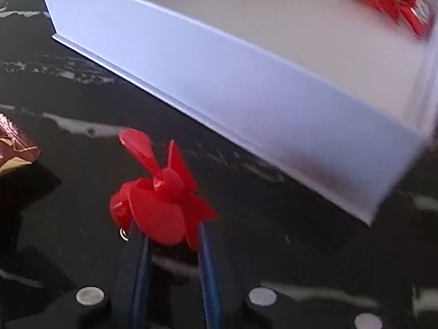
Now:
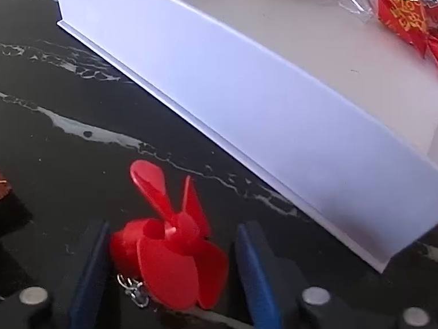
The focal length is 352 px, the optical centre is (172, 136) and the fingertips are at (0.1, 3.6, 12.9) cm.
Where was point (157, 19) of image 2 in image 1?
[140, 23]
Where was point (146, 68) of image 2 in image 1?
[136, 67]
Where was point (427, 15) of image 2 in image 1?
out of view
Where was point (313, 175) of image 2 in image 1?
[292, 143]
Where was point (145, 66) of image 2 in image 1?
[134, 66]
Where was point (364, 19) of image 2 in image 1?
out of view
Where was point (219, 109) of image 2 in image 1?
[202, 94]
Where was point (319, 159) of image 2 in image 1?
[291, 125]
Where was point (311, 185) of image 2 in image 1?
[292, 151]
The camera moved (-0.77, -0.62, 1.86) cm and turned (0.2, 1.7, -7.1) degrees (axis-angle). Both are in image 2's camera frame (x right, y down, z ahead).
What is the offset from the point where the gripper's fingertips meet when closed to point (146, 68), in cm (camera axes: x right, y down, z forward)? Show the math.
Same point in image 1: (136, 67)
Lens distortion: small
Without the rotation = (136, 67) rotated by (-0.2, -1.7, 7.1) degrees = (134, 63)
Disparity in x = 134 − 146 = -12 px
Pixels from centre = 134 − 172 = -38 px
Depth = (focal length × move right − pixels from centre × move ahead) ÷ disparity = (352 × (-0.77) − (-38) × 1.86) ÷ (-12) = (-271.04 − (-70.68)) ÷ (-12) = -200.36 ÷ (-12) = 16.7 cm
Right of the camera = (x − centre x) × depth ÷ focal length = (146 − 172) × 16.7 ÷ 352 = -1.2 cm
Down from the camera = (y − centre y) × depth ÷ focal length = (68 − 136) × 16.7 ÷ 352 = -3.2 cm
From the fingertips = (right, down, depth) − fingertips = (-1.2, -3.2, 16.7) − (0.1, 3.6, 12.9) = (-1.3, -6.8, 3.8) cm
Is that point where the fingertips would close? no
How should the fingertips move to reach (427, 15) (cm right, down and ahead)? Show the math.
Same point in image 1: out of view, so can't triangulate
Depth ≈ 18.3 cm
Right of the camera ≈ 17.5 cm
Down from the camera ≈ -8.2 cm
From the fingertips = (right, down, depth) − fingertips = (17.5, -8.2, 18.3) − (0.1, 3.6, 12.9) = (17.4, -11.8, 5.4) cm
Is that point where the fingertips would close? no
